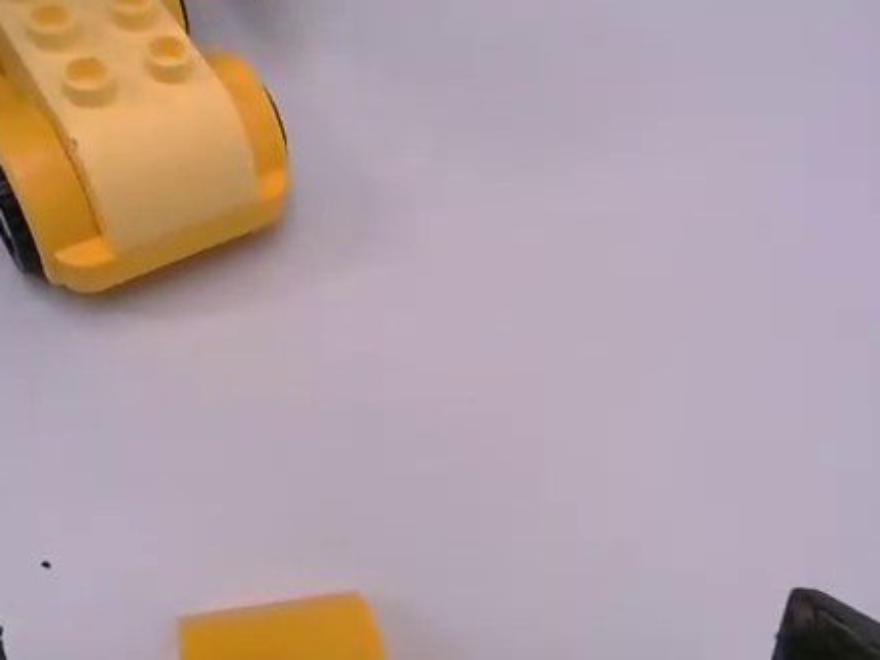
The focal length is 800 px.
- Would cropping away the right half of this picture keep the yellow assembly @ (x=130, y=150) in view?
a: no
b: yes
- b
- If the right half of the photo were blacked out, could you still see the yellow assembly?
a: no
b: yes
- b
